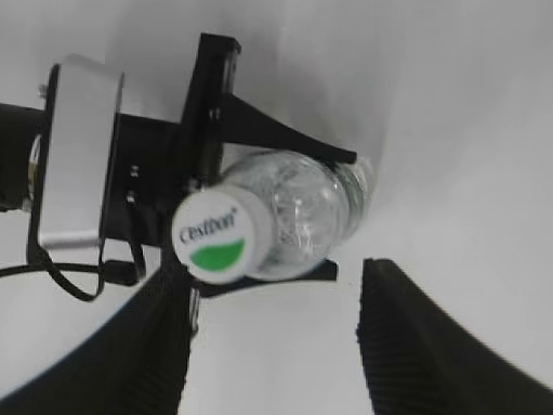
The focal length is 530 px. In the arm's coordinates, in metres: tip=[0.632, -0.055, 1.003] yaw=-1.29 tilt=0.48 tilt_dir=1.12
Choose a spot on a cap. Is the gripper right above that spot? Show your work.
Cap: at (215, 238)
Going straight down, the gripper lands at: (398, 192)
Error right in the picture ≈ -0.037 m
Error up in the picture ≈ 0.003 m
Picture right, in the arm's axes = (cos(yaw), sin(yaw)) = (cos(-1.29), sin(-1.29)) = (0.277, -0.961)
Picture up, in the arm's axes = (-sin(yaw), cos(yaw)) = (0.961, 0.277)
Move = error right * picture right + error up * picture up = -0.037 * (0.277, -0.961) + 0.003 * (0.961, 0.277) = (-0.007, 0.036) m
Goal = tip + move = (0.632, -0.055) + (-0.007, 0.036) = (0.625, -0.019) m
Length of the move = sqrt((-0.007)^2 + 0.036^2) = 0.037 m
Lined up (within 0.02 m)? 0.037 >= 0.02, so no
